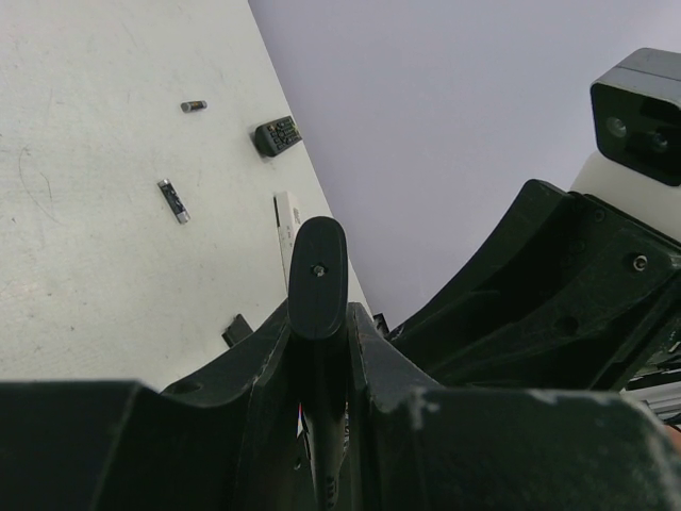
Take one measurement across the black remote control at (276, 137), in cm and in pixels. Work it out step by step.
True size ≈ 4.4 cm
Opposite edges: (269, 122), (283, 150)
Apparent size = √((283 − 269)² + (150 − 122)²) = 31 px
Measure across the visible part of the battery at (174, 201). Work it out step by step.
True size ≈ 4.3 cm
Opposite edges: (162, 180), (186, 221)
Apparent size = √((186 − 162)² + (221 − 180)²) = 48 px
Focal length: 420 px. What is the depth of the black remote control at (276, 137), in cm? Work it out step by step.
Distance from the camera = focal length × true size ÷ apparent size = 420 × 4.4 ÷ 31 = 59.6 cm
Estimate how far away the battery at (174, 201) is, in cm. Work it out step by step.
Distance from the camera = focal length × true size ÷ apparent size = 420 × 4.3 ÷ 48 = 37.6 cm
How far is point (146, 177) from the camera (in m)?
0.37
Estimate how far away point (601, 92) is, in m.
0.16
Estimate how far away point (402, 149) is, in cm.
78.3
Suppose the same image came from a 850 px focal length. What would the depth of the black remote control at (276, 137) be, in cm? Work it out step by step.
Distance from the camera = focal length × true size ÷ apparent size = 850 × 4.4 ÷ 31 = 120.6 cm
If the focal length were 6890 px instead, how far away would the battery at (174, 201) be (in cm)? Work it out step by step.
Distance from the camera = focal length × true size ÷ apparent size = 6890 × 4.3 ÷ 48 = 617.2 cm
